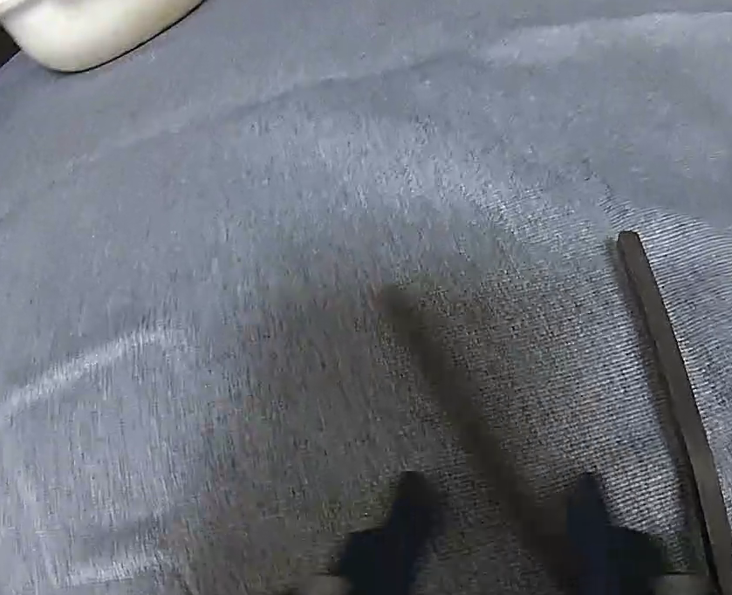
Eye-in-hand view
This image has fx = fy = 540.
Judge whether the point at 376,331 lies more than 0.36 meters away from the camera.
nope
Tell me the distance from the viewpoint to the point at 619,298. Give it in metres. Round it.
That's 0.14 meters.
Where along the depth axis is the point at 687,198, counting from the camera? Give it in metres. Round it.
Its depth is about 0.15 meters.
